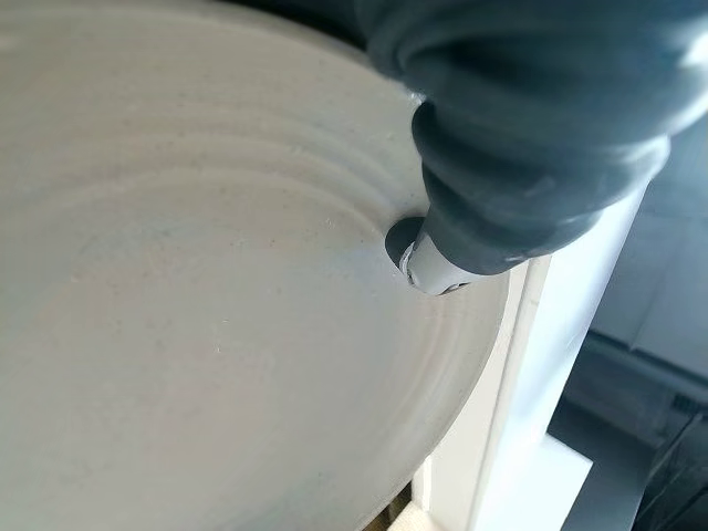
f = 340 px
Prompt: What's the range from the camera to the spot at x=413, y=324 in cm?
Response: 17 cm

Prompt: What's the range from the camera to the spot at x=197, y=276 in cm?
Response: 11 cm

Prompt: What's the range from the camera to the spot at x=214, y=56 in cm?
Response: 8 cm

